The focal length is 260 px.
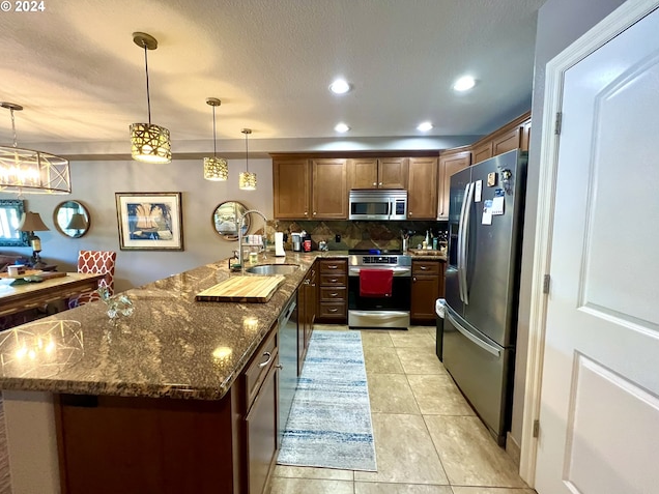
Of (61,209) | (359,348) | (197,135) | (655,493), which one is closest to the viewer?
(655,493)

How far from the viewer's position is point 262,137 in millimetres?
3567

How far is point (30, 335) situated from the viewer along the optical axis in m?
1.01

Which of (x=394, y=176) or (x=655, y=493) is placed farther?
(x=394, y=176)

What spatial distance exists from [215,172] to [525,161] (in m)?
2.36

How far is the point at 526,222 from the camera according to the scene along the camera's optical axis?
141 cm

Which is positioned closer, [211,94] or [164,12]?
[164,12]

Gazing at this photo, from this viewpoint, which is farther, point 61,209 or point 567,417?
point 61,209

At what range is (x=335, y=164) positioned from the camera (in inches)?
143

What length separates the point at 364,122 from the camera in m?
3.01

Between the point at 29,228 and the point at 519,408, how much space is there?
5871mm

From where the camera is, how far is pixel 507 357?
61.2 inches

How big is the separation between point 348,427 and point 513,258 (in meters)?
1.50

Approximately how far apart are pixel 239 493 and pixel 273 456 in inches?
19.5

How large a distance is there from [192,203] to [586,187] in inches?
179

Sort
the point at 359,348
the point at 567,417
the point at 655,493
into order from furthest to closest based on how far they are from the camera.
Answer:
the point at 359,348, the point at 567,417, the point at 655,493

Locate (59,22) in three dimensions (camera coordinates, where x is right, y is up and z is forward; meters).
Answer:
(-1.50, 1.25, 1.44)

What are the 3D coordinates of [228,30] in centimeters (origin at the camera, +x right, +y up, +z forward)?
(-59, 127, 153)

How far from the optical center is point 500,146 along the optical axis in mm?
2494

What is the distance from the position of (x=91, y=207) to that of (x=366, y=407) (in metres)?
5.05

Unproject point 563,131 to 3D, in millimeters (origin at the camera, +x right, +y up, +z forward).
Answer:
(1060, 527, 1177)

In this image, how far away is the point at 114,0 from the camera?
130 centimetres

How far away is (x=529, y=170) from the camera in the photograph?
140 cm
